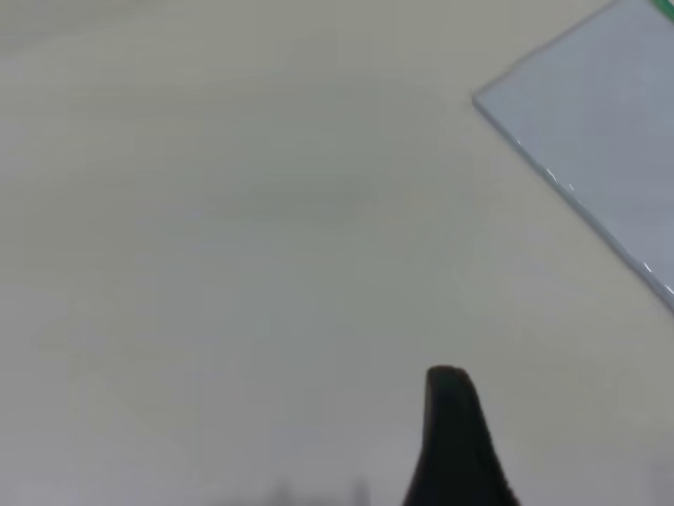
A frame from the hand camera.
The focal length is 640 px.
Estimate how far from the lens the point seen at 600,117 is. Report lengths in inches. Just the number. 23.2
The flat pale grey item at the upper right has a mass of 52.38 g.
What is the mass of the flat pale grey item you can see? 52.38 g
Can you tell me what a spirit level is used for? A spirit level is used to check whether a surface is perfectly horizontal or vertical.
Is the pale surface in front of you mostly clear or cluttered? The surface is mostly clear.
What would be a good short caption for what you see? Mostly bare pale surface, flat greyish item in corner
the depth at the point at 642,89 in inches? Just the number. 23.7
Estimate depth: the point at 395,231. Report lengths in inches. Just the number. 21.7
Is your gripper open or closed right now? Can't tell from this view
